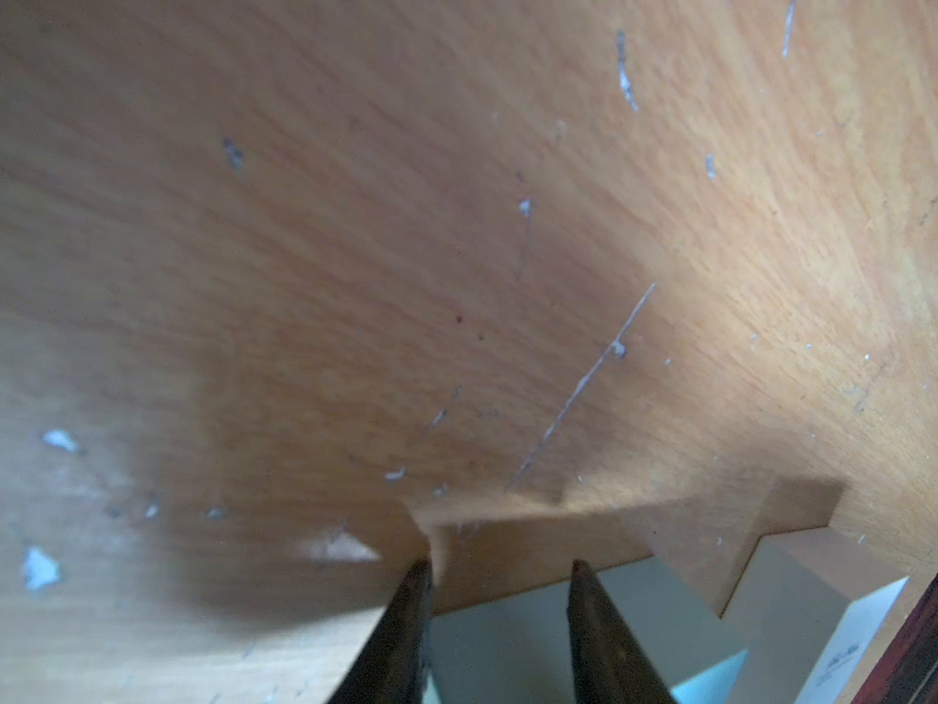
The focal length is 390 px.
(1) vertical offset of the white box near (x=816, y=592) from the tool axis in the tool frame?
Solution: down: 7.3 centimeters
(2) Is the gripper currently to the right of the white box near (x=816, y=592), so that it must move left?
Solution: no
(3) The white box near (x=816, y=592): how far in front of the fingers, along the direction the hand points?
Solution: approx. 4.3 centimeters
